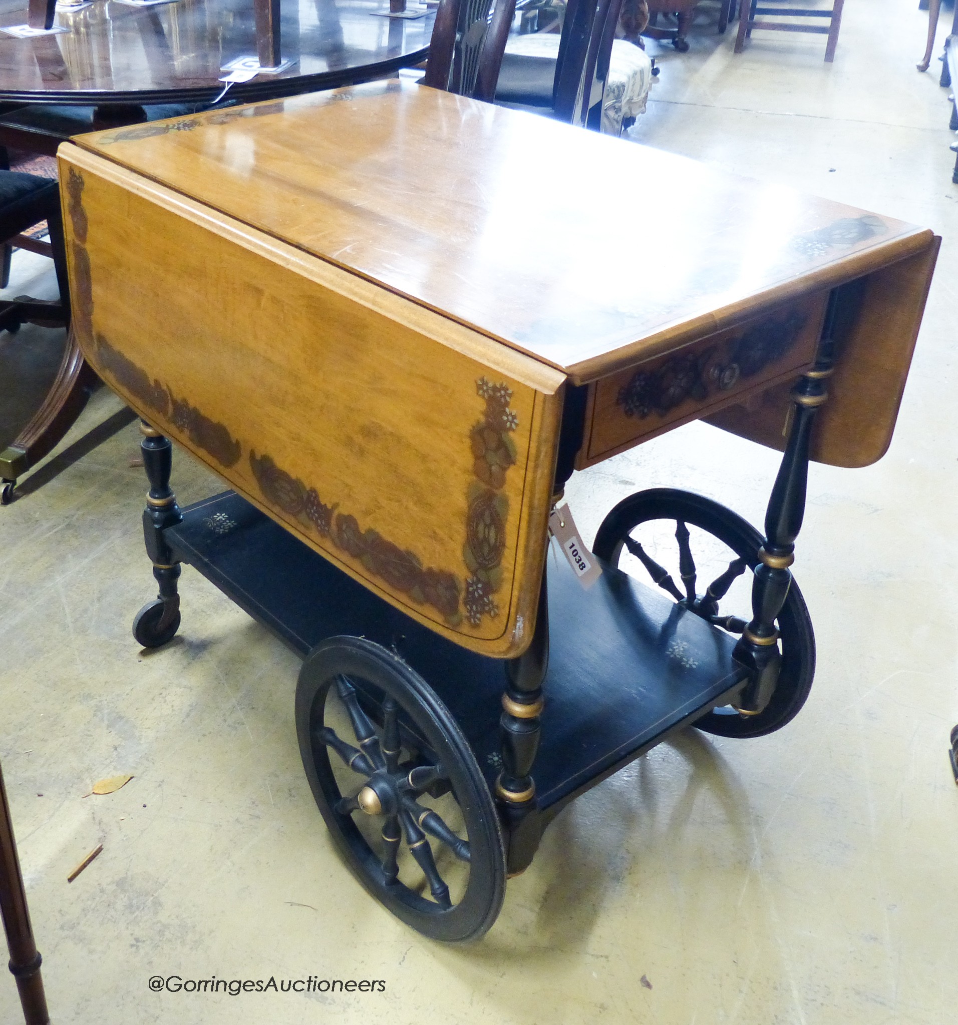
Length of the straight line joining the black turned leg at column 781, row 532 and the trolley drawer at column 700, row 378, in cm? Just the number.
35

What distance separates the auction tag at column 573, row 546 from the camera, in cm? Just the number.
192

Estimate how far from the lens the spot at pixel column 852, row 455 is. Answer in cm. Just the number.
205

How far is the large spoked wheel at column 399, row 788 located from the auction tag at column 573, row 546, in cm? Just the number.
36

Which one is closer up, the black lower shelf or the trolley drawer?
trolley drawer

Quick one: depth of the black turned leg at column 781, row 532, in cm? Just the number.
206

